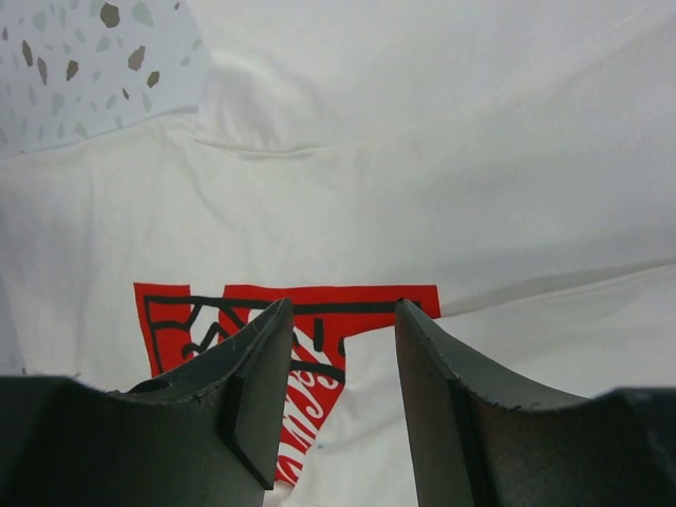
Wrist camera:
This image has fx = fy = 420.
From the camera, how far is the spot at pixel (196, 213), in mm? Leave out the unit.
288
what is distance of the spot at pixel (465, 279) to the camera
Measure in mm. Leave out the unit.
210
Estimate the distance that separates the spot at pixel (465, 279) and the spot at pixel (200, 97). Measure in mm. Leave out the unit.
200
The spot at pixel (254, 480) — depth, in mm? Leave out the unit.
90
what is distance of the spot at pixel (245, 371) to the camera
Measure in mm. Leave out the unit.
84
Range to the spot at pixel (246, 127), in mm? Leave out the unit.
254
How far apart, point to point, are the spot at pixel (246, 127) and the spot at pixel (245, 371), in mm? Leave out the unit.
203
